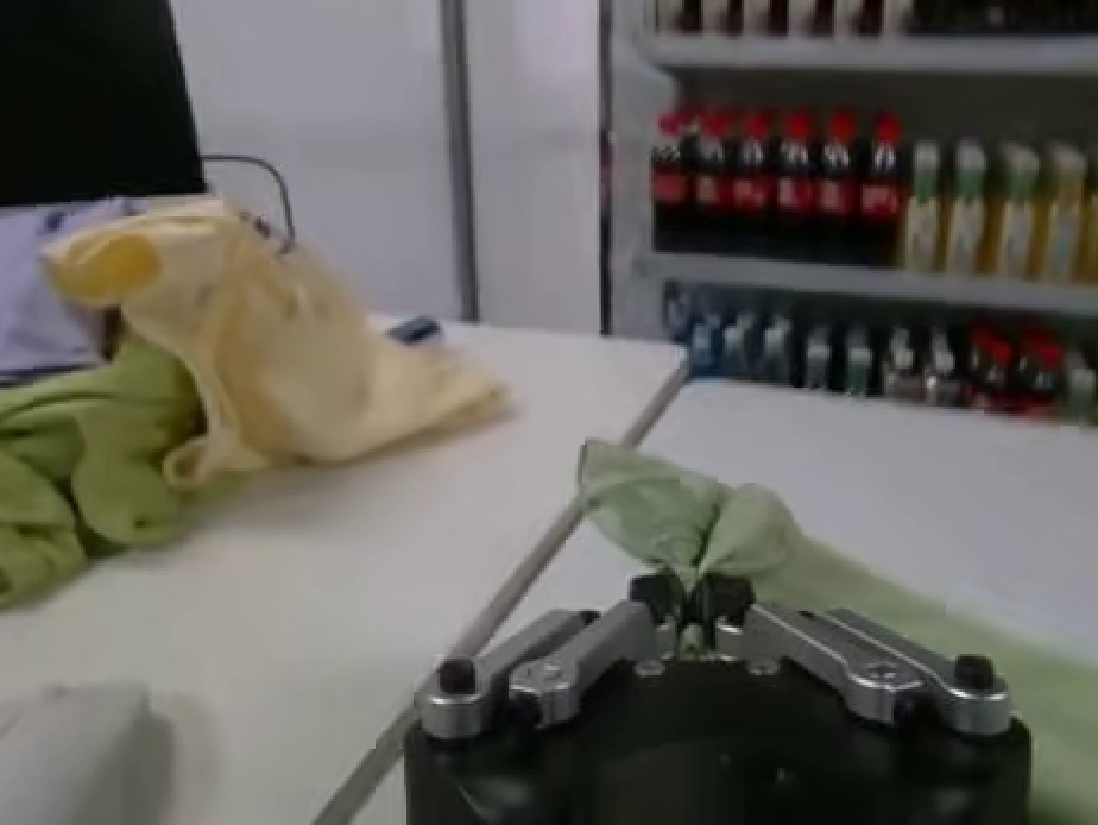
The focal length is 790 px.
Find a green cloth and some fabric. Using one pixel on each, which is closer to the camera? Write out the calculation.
Green cloth: at (27, 488), depth ≈ 36.9 cm
Fabric: at (317, 391), depth ≈ 48.5 cm
Comparison: 36.9 < 48.5
Closer: green cloth
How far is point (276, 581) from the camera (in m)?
0.371
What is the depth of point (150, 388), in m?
0.420
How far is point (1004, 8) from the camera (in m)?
1.183
